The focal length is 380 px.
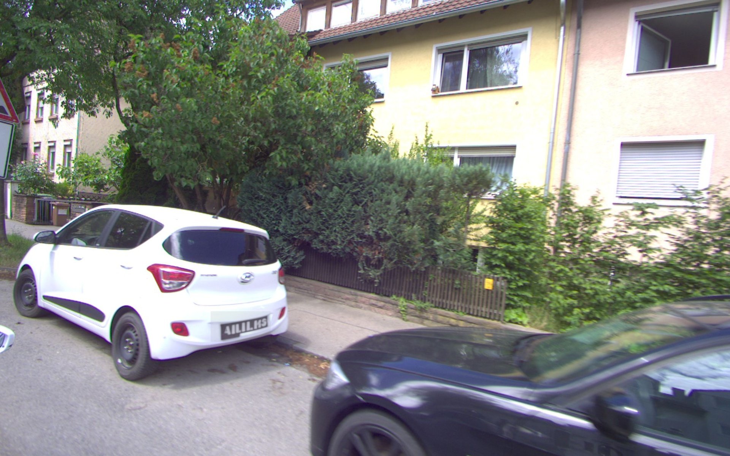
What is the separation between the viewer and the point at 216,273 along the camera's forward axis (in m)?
3.47

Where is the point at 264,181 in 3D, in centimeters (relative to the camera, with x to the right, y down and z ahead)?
(-195, -105, 719)

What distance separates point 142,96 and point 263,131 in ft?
6.84

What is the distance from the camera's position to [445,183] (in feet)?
20.1

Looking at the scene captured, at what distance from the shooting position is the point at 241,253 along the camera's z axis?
3.84 metres

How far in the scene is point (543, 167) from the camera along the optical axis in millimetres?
9181

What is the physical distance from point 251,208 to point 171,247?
12.4 ft

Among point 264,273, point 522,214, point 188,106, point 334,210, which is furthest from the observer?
point 334,210

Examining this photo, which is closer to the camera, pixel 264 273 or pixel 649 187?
pixel 264 273

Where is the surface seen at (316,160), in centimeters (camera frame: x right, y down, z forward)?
(-89, -134, 669)

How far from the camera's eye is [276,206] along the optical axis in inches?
276

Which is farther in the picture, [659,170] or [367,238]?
[659,170]

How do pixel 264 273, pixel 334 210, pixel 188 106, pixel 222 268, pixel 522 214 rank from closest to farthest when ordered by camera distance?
pixel 222 268
pixel 264 273
pixel 188 106
pixel 522 214
pixel 334 210

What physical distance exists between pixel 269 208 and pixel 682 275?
6.27 m

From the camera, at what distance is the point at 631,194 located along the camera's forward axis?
8382 mm

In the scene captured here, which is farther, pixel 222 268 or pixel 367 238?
pixel 367 238

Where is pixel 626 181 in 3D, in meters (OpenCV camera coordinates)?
(5.84, -1.24, 8.45)

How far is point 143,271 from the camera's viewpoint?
3332 millimetres

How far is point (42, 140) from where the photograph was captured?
70.2 ft

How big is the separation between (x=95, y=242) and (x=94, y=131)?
19.4 meters

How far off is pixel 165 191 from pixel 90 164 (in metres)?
7.77

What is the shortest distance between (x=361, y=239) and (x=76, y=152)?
19.5 meters

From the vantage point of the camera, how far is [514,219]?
6.34 metres
